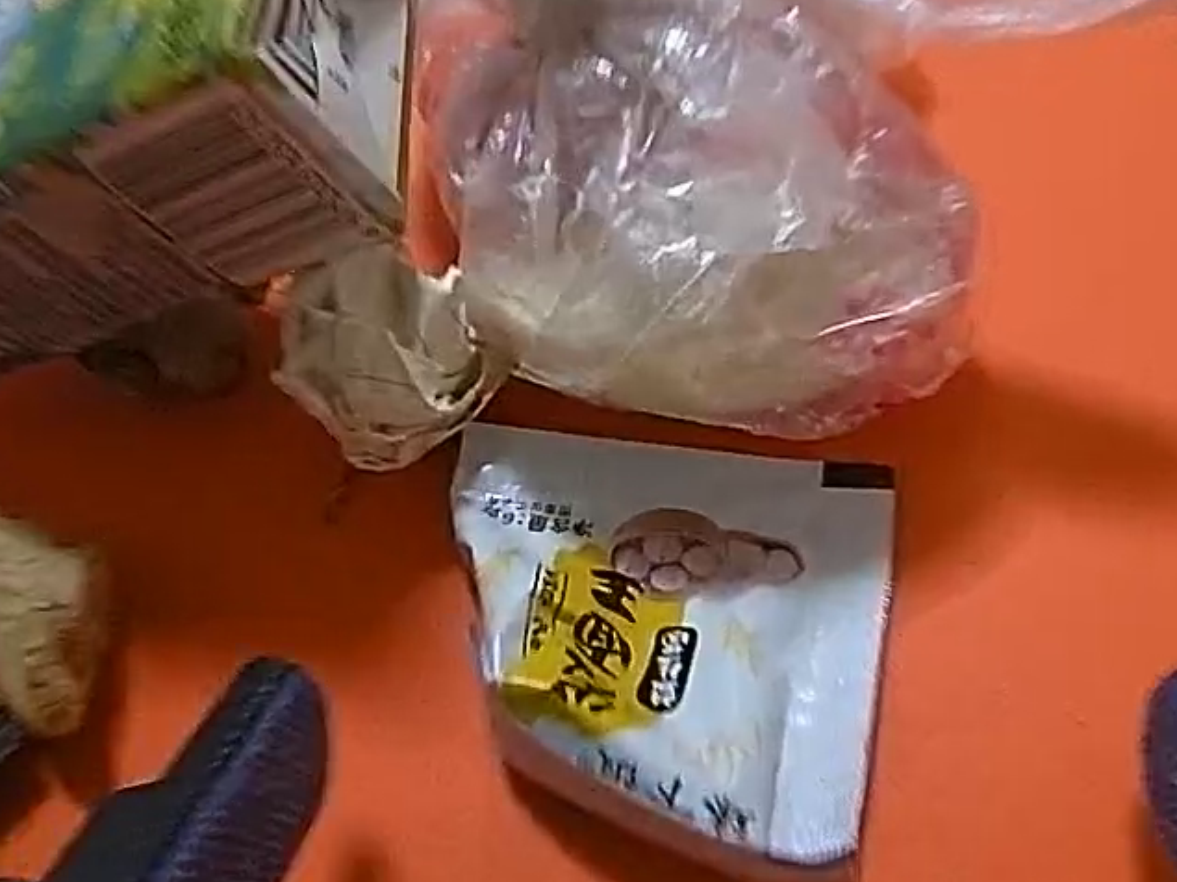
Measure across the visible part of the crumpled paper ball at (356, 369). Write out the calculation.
Real size: about 2.6 cm
Opposite edges: (294, 402), (465, 311)
Size in the image = sqrt((465 - 294)^2 + (402 - 311)^2) = 194 px
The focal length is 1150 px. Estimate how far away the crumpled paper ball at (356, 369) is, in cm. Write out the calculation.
Depth = focal length * real size / size in the image = 1150 * 2.6 / 194 = 15.4 cm
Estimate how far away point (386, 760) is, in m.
0.13
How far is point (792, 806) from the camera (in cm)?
11.2
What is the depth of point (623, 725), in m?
0.12
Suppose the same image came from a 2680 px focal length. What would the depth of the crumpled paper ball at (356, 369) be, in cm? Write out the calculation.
Depth = focal length * real size / size in the image = 2680 * 2.6 / 194 = 35.9 cm
